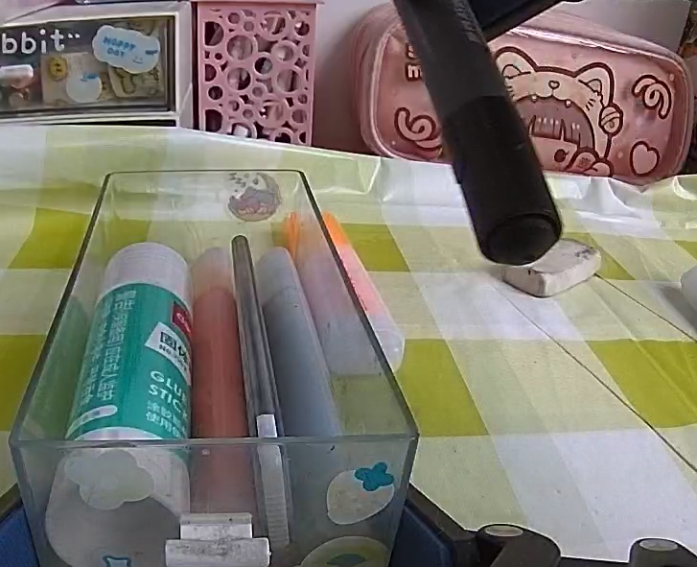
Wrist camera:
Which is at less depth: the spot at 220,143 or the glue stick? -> The glue stick is closer to the camera.
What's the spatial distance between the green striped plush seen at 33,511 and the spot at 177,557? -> I don't see any green striped plush in this image.
